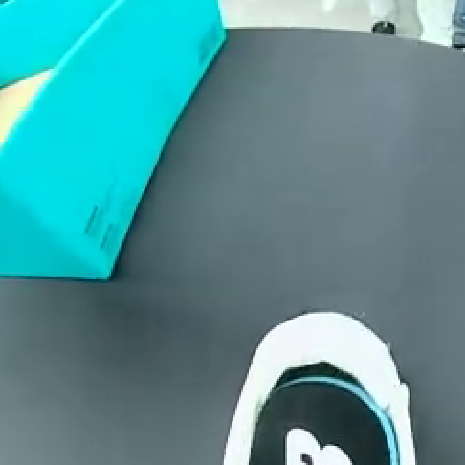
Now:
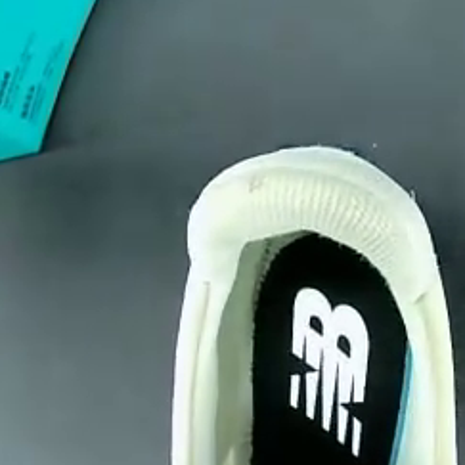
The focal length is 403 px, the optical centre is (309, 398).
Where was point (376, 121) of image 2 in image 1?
[371, 286]
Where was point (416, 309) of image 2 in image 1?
[392, 413]
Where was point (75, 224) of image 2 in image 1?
[133, 348]
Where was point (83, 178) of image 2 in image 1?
[142, 311]
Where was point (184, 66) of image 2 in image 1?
[228, 230]
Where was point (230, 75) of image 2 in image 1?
[263, 243]
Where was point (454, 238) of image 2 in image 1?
[431, 376]
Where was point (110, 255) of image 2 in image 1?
[161, 378]
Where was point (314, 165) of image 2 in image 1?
[332, 323]
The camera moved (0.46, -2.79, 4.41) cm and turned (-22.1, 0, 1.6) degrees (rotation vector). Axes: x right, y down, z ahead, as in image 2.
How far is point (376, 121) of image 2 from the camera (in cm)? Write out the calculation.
In image 1: (371, 286)
Lens distortion: too large to triangulate
Depth ≈ 15.1 cm
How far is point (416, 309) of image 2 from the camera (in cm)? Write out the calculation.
In image 1: (392, 413)
Lens distortion: small
Corrected for the turn = (392, 413) rotated by (22.1, 0, -1.6) degrees = (395, 249)
Disparity in y = 249 − 309 = -60 px
Pixels from centre = 249 − 398 = -149 px
Depth = (focal length × move down − pixels from centre × move ahead) / disparity = (403 × (-2.79) − (-149) × 4.41) / (-60) = (-1124.37 − (-657.09)) / (-60) = -467.28 / (-60) = 7.8 cm
